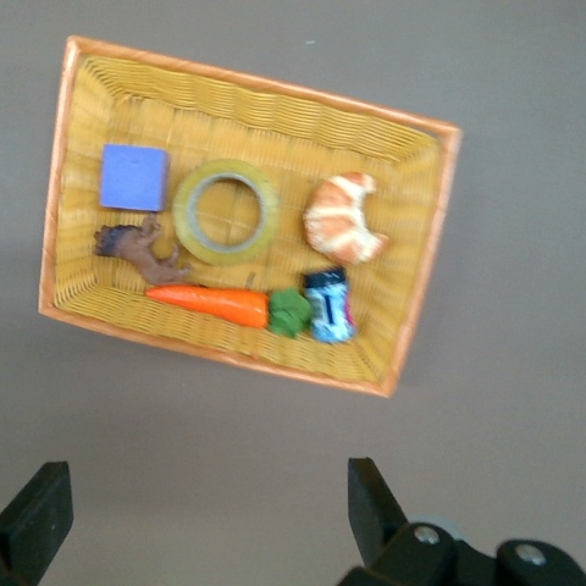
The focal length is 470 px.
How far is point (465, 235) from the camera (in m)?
0.537
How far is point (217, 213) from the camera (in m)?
0.541
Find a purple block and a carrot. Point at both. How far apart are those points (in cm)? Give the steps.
Purple block: pixel (134, 173), depth ≈ 47.6 cm
Carrot: pixel (241, 305), depth ≈ 53.0 cm
Gap across the image ≈ 17.2 cm
Depth gap = 53.0 - 47.6 = 5.4 cm
Distance = √(gap across the image² + depth gap²) = √(17.2² + 5.4²) = 18.0 cm
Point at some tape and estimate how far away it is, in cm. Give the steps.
Location: (221, 170)
Opposite edges: (173, 212), (278, 212)
Span in the image = 278 - 173 = 105 px
Physical span ≈ 11.3 cm
Depth = focal length · physical span / span in the image = 470 · 11.3 / 105 = 50.6 cm
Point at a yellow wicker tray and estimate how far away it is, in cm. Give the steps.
Location: (203, 112)
Opposite edges: (51, 177), (431, 262)
Span in the image = √((431 - 51)² + (262 - 177)²) = 389 px
Physical span ≈ 39.8 cm
Depth = focal length · physical span / span in the image = 470 · 39.8 / 389 = 48.1 cm
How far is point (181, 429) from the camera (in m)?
0.586
